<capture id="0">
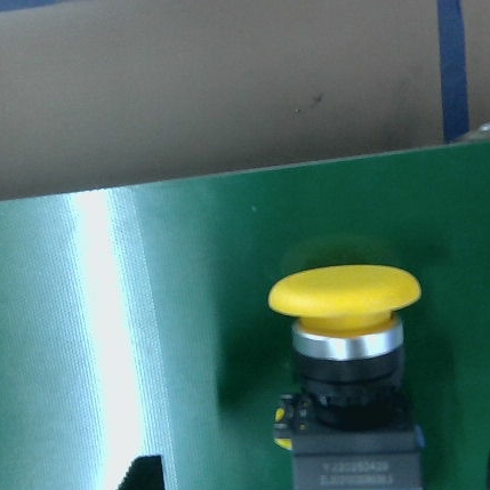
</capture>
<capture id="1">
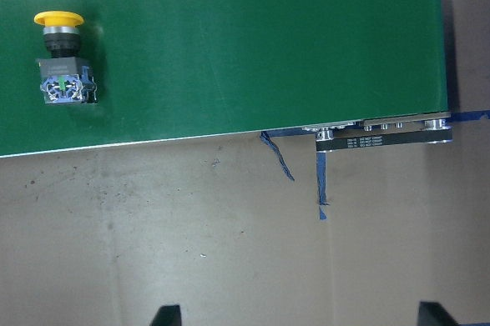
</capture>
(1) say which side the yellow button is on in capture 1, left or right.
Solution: left
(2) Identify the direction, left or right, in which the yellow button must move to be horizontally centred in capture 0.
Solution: left
